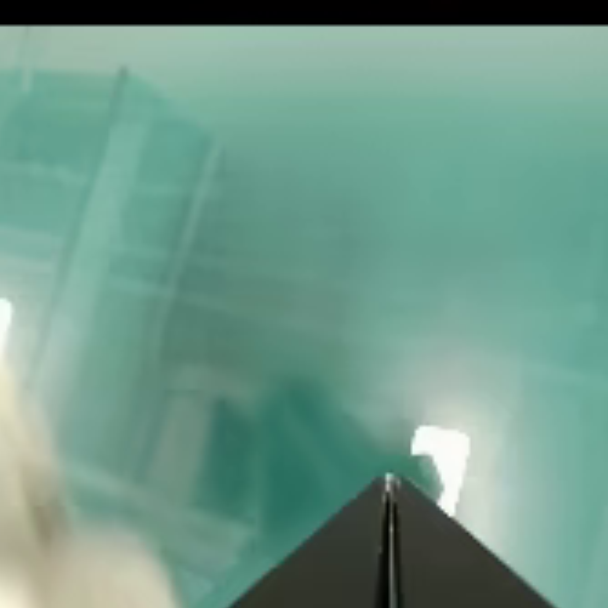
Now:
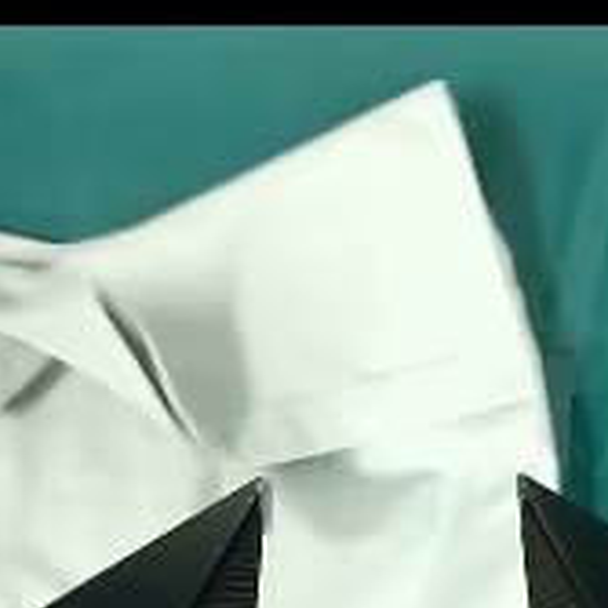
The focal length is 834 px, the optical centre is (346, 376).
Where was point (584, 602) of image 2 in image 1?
on the gripper
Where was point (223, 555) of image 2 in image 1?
on the gripper
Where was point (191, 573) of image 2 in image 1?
on the gripper
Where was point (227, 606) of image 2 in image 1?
on the gripper
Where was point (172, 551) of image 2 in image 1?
on the gripper
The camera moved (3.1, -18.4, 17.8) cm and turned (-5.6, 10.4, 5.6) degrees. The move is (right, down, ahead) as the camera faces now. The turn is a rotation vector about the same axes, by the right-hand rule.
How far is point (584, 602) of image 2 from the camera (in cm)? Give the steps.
Same point in image 1: it moves with the camera, so can't triangulate
Estimated depth: about 12.3 cm
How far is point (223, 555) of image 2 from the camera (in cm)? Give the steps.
Same point in image 1: it moves with the camera, so can't triangulate
Estimated depth: about 13.5 cm
